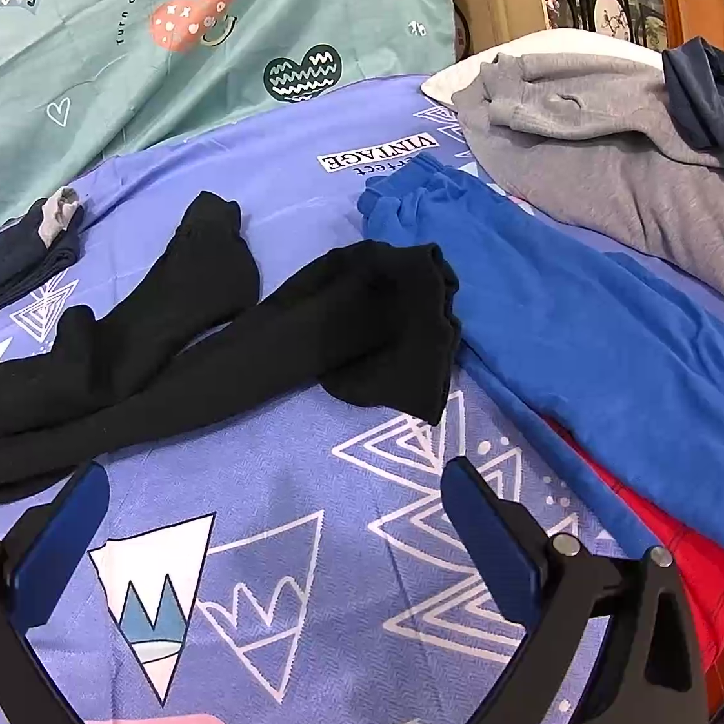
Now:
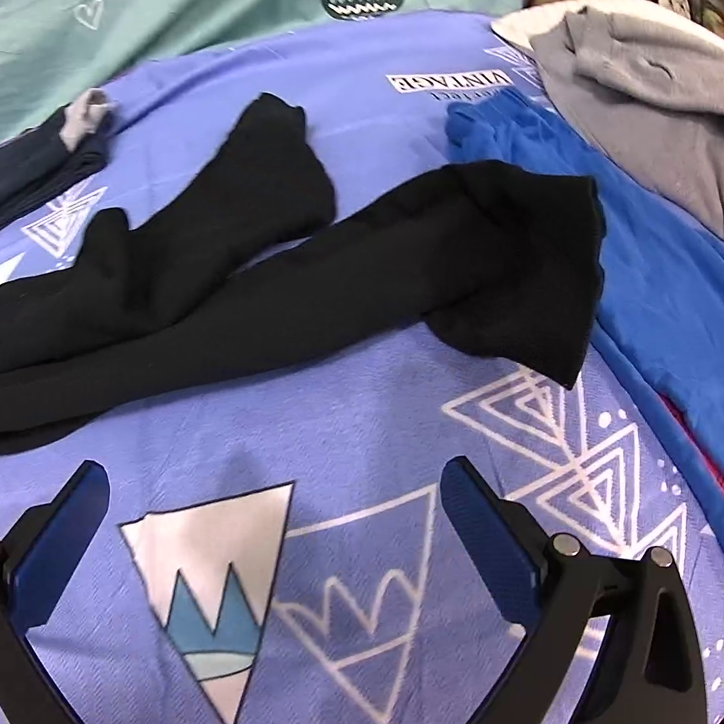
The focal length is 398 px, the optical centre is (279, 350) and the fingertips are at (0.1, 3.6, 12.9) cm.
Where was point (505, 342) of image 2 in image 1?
[380, 393]
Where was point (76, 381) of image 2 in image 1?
[55, 443]
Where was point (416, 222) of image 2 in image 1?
[314, 300]
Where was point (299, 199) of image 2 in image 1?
[228, 287]
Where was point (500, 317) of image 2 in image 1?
[376, 373]
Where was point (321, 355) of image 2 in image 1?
[237, 415]
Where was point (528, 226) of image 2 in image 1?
[394, 294]
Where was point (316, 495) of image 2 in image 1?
[230, 522]
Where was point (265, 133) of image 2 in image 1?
[202, 230]
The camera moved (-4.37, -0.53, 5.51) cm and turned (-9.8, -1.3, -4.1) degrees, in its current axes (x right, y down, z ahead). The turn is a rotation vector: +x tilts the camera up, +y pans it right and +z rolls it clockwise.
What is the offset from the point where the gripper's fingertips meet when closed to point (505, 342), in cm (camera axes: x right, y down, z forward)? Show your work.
Match in image 1: (380, 393)
Lens distortion: too large to triangulate
Depth by eye ~ 16.5 cm
Right of the camera ~ 10.6 cm
Down from the camera ~ -0.4 cm
From the fingertips = (right, down, depth) - fingertips = (10.6, -0.4, 16.5) - (0.1, 3.6, 12.9) = (10.5, -4.0, 3.6) cm
Between the fingers? no
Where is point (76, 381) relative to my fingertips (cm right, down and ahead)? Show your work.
Match in image 1: (55, 443)
Lens distortion: too large to triangulate
Depth by eye ~ 20.5 cm
Right of the camera ~ -11.5 cm
Down from the camera ~ 1.7 cm
From the fingertips = (right, down, depth) - fingertips = (-11.5, 1.7, 20.5) - (0.1, 3.6, 12.9) = (-11.6, -1.9, 7.6) cm
Between the fingers? no
